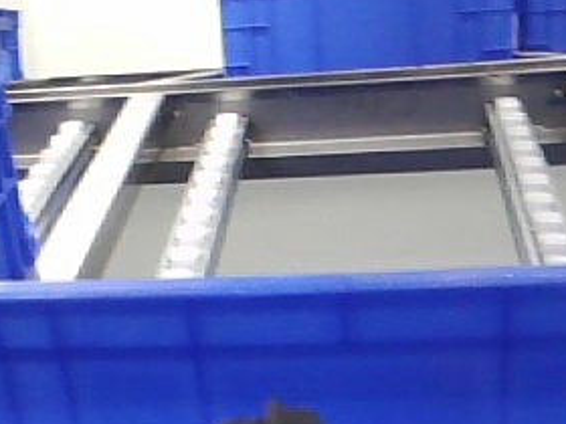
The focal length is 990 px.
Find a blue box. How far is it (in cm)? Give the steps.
Pixel: (437, 9)
Opposite edges: (222, 26), (512, 4)
Size in pixels = sqrt((512 - 222)^2 + (26 - 4)^2) = 291 px
Actual size: about 42.2 cm
Distance = focal length * actual size / size in pixels = 990 * 42.2 / 291 = 143.6 cm
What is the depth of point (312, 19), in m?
1.468
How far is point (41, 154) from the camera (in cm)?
103.9
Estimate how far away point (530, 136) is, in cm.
98.3
